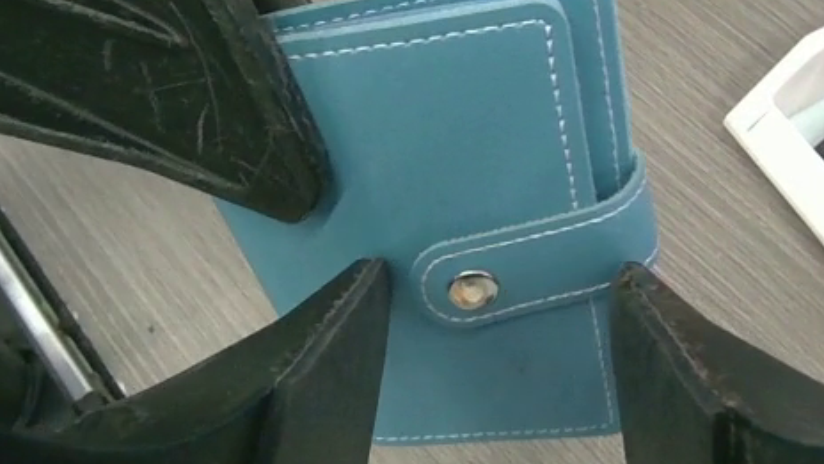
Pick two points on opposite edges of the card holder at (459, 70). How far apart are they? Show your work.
Actual span: about 7.7 cm
Opposite edges: (248, 256), (648, 183)
Apparent span = sqrt((648 - 248)^2 + (256 - 183)^2) = 407 px
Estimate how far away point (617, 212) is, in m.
0.138
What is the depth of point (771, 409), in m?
0.077
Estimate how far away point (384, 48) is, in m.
0.126
